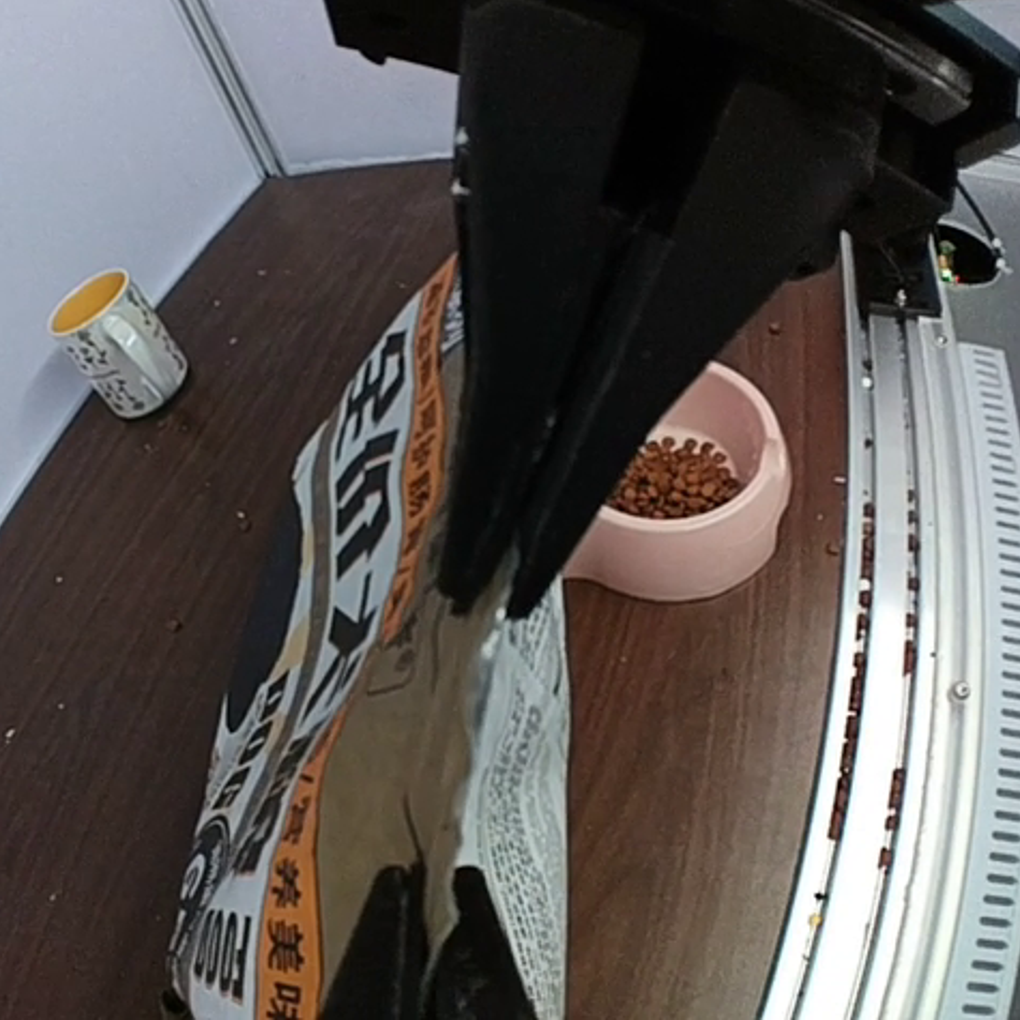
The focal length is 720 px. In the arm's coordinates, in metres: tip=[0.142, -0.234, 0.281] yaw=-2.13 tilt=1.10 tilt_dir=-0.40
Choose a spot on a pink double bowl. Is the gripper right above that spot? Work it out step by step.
Pink double bowl: at (662, 559)
Spot straight below the gripper: (589, 964)
Gap right in the image ≈ 0.062 m
Gap up in the image ≈ 0.200 m
Image right, in the arm's axes = (cos(yaw), sin(yaw)) = (cos(-2.13), sin(-2.13)) = (-0.531, -0.848)
Image up, in the arm's axes = (-sin(yaw), cos(yaw)) = (0.848, -0.531)
Move = gap right · image right + gap up · image up = 0.062 · (-0.531, -0.848) + 0.200 · (0.848, -0.531) = (0.137, -0.159) m
New position = tip + move = (0.142, -0.234) + (0.137, -0.159) = (0.279, -0.393) m
Distance to move = √(0.137² + (-0.159)²) = 0.210 m
Lined up (within 0.02 m)? 0.210 ≥ 0.02, so no
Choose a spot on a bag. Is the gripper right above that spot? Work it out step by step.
Bag: at (327, 864)
Spot straight below the gripper: (589, 964)
Gap right in the image ≈ -0.025 m
Gap up in the image ≈ 0.009 m
Image right, in the arm's axes = (cos(yaw), sin(yaw)) = (cos(-2.13), sin(-2.13)) = (-0.531, -0.848)
Image up, in the arm's axes = (-sin(yaw), cos(yaw)) = (0.848, -0.531)
Move = gap right · image right + gap up · image up = -0.025 · (-0.531, -0.848) + 0.009 · (0.848, -0.531) = (0.021, 0.016) m
New position = tip + move = (0.142, -0.234) + (0.021, 0.016) = (0.163, -0.218) m
Distance to move = √(0.021² + 0.016²) = 0.026 m
Lined up (within 0.02 m)? 0.026 ≥ 0.02, so no
